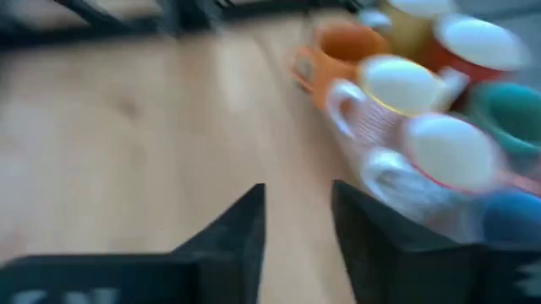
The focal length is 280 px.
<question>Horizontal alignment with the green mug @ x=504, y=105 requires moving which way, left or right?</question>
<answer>Right</answer>
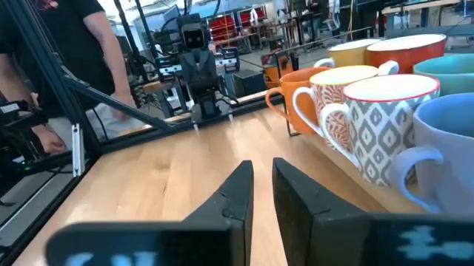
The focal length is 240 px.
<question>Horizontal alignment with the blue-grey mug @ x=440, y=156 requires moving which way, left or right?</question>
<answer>Right</answer>
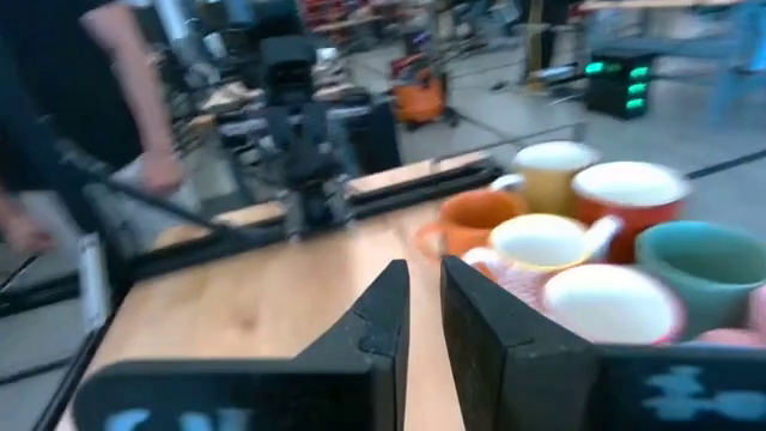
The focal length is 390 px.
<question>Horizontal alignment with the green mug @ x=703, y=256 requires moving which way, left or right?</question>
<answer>Right</answer>
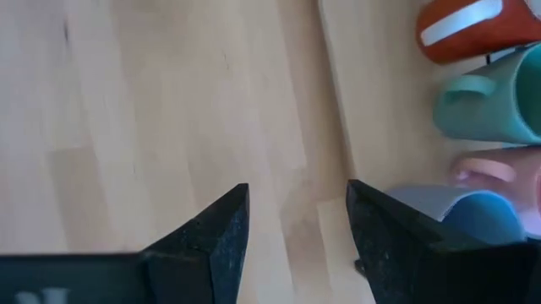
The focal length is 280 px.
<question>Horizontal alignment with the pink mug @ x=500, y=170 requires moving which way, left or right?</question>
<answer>Right</answer>
